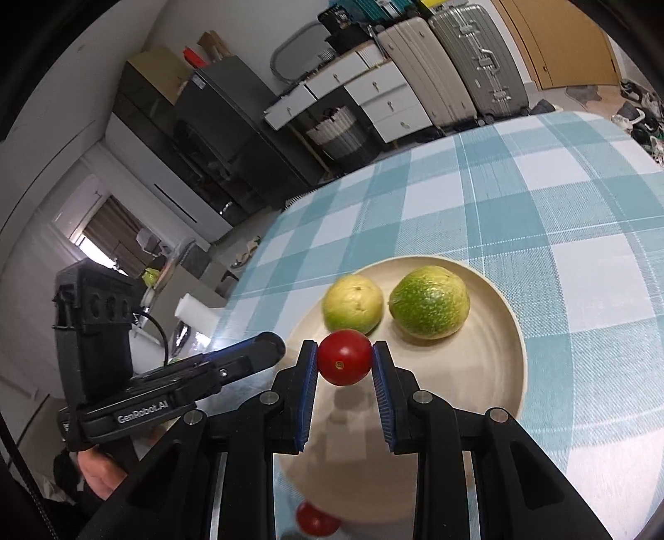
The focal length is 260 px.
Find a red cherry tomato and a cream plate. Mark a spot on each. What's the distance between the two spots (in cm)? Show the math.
Red cherry tomato: pixel (344, 362), depth ≈ 11.7 cm
Cream plate: pixel (490, 374), depth ≈ 13.4 cm
Gap in the image plane ≈ 9.4 cm
Depth gap = 13.4 − 11.7 = 1.7 cm
Distance = √(gap in the image plane² + depth gap²) = √(9.4² + 1.7²) = 9.6 cm
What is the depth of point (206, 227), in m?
3.16
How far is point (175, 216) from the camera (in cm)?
298.0
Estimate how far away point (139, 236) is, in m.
3.15
